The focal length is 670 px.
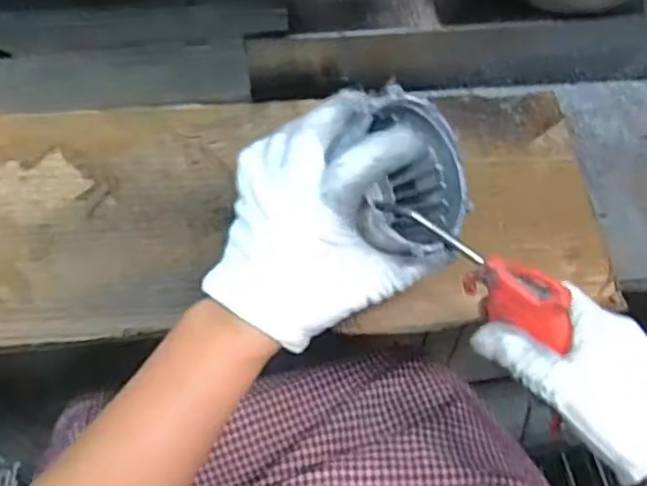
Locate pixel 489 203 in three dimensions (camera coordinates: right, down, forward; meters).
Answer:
(0.132, -0.032, 0.520)

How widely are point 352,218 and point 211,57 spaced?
24.8cm

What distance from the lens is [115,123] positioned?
56.0 centimetres

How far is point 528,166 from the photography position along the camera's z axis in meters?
0.53

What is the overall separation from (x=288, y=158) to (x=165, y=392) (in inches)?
5.60

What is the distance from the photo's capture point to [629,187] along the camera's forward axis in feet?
1.75

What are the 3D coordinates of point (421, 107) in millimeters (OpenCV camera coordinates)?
(62, -84, 408)

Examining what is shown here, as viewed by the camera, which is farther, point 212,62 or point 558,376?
point 212,62

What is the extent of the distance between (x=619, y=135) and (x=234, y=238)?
0.36m

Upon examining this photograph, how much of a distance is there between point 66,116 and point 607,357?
1.461 feet

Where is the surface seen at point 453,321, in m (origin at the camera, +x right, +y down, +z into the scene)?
(0.090, 0.054, 0.458)

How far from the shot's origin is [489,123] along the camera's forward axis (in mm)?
558

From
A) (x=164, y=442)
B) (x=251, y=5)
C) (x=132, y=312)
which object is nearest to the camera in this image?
(x=164, y=442)

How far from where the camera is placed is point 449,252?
15.84 inches

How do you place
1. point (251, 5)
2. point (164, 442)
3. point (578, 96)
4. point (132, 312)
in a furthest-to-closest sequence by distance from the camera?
1. point (578, 96)
2. point (251, 5)
3. point (132, 312)
4. point (164, 442)

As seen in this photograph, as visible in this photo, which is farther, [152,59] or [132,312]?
[152,59]

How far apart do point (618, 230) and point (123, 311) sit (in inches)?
14.68

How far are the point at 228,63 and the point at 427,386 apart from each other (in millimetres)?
348

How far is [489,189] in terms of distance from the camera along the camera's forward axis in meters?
0.53

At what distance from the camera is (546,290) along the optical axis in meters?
0.37

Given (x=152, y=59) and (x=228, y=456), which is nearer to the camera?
(x=152, y=59)

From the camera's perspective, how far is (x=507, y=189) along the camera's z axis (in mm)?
525

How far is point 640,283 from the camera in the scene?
1.594ft
